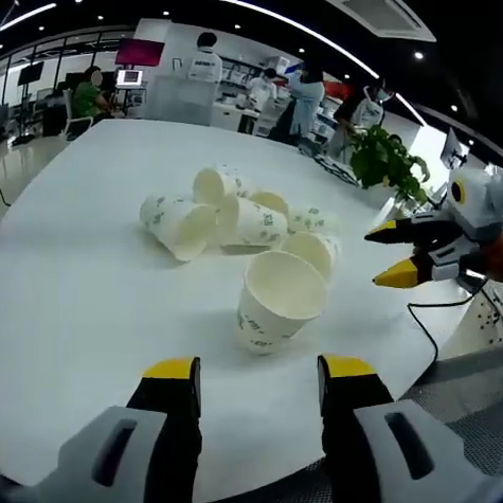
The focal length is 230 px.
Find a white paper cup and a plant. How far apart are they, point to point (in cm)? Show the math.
White paper cup: at (319, 249), depth ≈ 27.4 cm
Plant: at (380, 159), depth ≈ 65.0 cm
Offset across the image ≈ 48.3 cm
Depth offset = 65.0 − 27.4 = 37.6 cm
Total distance = √(offset across the image² + depth offset²) = √(48.3² + 37.6²) = 61.2 cm
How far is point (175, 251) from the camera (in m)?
0.247
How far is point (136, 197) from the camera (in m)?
0.343
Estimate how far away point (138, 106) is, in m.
2.886
